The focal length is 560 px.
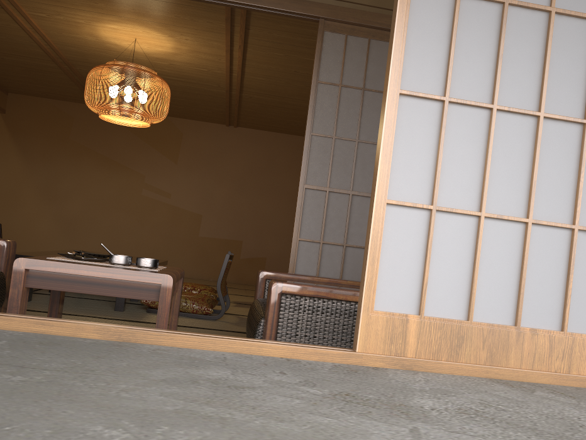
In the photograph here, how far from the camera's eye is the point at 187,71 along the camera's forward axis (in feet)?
20.9

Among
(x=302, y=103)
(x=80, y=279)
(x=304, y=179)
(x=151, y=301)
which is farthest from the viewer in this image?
(x=302, y=103)

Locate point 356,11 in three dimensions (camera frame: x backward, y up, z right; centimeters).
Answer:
(-313, 116, 35)

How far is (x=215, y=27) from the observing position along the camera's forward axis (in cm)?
496

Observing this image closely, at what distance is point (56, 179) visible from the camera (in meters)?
8.65

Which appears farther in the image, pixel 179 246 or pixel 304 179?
pixel 179 246

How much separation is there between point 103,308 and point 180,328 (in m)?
0.89

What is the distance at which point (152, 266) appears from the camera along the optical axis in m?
2.11

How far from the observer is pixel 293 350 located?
1.37m

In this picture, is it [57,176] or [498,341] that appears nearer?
[498,341]

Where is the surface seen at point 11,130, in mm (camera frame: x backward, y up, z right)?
(-8592, 1364, -4315)

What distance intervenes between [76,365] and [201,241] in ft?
25.9

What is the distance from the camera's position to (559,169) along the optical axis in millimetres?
3315

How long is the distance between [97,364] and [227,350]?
355 millimetres

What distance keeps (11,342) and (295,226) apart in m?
2.00

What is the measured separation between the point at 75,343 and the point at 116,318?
2.89 m

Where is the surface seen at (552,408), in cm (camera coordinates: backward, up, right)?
(-117, -40, 55)

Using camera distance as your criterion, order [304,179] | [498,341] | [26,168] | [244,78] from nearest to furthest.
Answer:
[498,341], [304,179], [244,78], [26,168]

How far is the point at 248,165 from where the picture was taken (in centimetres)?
900

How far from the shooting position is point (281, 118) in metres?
8.07

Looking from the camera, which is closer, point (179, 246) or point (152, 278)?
point (152, 278)

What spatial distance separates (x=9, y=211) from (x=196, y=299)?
540 cm

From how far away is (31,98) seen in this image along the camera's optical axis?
28.4ft
